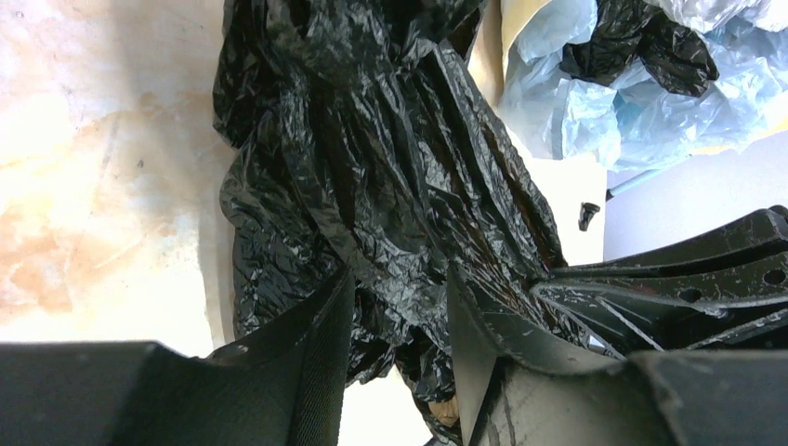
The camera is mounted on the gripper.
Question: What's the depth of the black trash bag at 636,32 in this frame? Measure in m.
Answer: 0.296 m

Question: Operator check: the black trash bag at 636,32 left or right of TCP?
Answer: Right

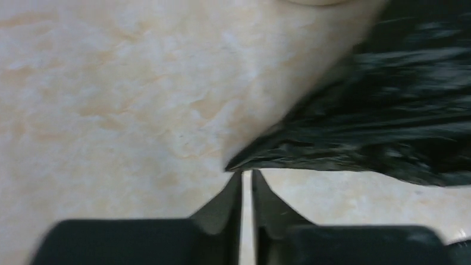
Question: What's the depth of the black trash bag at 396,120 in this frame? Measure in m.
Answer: 0.216 m

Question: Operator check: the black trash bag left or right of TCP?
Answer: Right

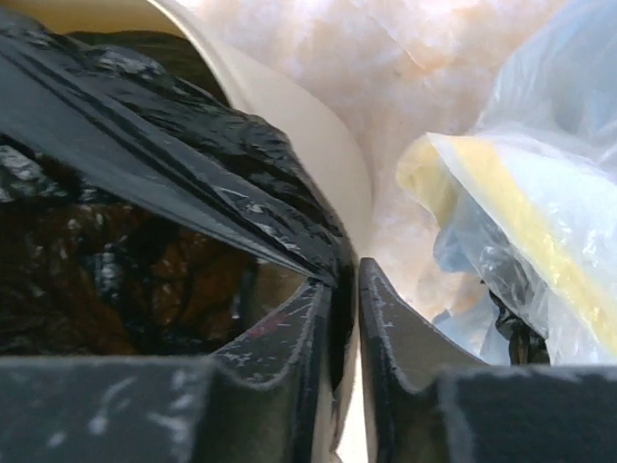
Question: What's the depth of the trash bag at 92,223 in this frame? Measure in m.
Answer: 0.283 m

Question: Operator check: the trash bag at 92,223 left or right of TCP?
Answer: Left

